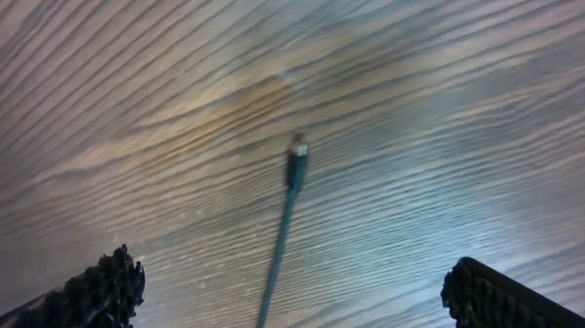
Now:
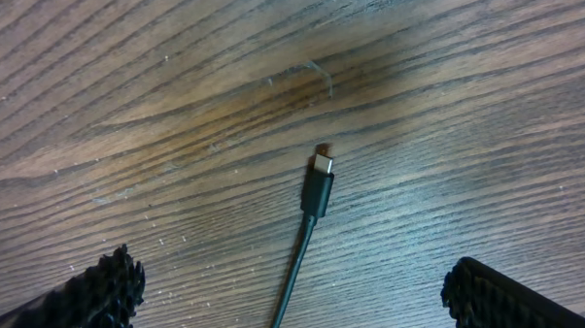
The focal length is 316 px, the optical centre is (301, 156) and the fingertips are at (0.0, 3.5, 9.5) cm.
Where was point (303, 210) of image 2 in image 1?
[287, 186]
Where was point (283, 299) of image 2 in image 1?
[275, 261]
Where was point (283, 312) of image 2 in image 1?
[276, 273]
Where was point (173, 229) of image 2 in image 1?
[190, 205]
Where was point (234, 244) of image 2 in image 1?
[237, 215]
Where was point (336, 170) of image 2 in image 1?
[311, 153]
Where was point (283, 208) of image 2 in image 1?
[272, 184]
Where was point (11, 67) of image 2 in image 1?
[70, 87]
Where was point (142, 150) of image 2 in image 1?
[165, 144]
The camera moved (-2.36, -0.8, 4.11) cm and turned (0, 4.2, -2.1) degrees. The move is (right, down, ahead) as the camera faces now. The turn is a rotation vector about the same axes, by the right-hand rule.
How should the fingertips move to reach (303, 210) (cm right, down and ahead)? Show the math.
In image 1: (287, 186)
Lens distortion: small
Corrected for the turn = (287, 186) rotated by (0, -4.2, 2.1) degrees = (263, 185)
Shift in x = 263 - 303 = -40 px
Pixels from centre = 263 - 301 = -38 px
Depth = (focal length × move right - pixels from centre × move ahead) / shift = (316 × (-2.36) - (-38) × 4.11) / (-40) = (-745.76 - (-156.18)) / (-40) = -589.58 / (-40) = 14.7 cm
Right of the camera = (x - centre x) × depth / focal length = (303 - 301) × 14.7 / 316 = 0.1 cm
Down from the camera = (y - centre y) × depth / focal length = (210 - 156) × 14.7 / 316 = 2.5 cm
From the fingertips = (right, down, depth) - fingertips = (0.1, 2.5, 14.7) - (0.0, 3.5, 9.5) = (0.1, -1.0, 5.2) cm
Would closing now pinch that exact spot? no
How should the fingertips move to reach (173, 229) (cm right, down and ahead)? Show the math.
In image 1: (190, 205)
Lens distortion: small
Corrected for the turn = (190, 205) rotated by (0, -4.2, 2.1) degrees = (161, 202)
Shift in y = 202 - 229 = -27 px
Pixels from centre = 202 - 156 = 46 px
Depth = (focal length × move down - pixels from centre × move ahead) / shift = (316 × (-0.8) - 46 × 4.11) / (-27) = (-252.8 - 189.06) / (-27) = -441.86 / (-27) = 16.4 cm
Right of the camera = (x - centre x) × depth / focal length = (173 - 301) × 16.4 / 316 = -6.6 cm
Down from the camera = (y - centre y) × depth / focal length = (229 - 156) × 16.4 / 316 = 3.8 cm
From the fingertips = (right, down, depth) - fingertips = (-6.6, 3.8, 16.4) - (0.0, 3.5, 9.5) = (-6.6, 0.3, 6.9) cm
Would closing now pinch that exact spot? no
